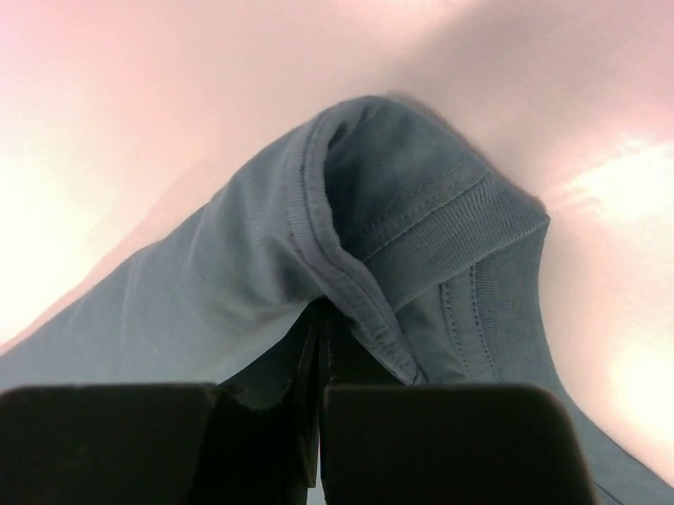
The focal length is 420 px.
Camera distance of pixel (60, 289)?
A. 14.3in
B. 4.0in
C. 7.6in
C
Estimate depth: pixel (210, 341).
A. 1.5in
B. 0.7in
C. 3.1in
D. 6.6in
D
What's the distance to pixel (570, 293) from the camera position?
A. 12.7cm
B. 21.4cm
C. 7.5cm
A
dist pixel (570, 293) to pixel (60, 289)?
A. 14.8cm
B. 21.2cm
B
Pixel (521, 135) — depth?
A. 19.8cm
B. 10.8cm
B
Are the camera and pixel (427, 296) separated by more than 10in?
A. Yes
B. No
B
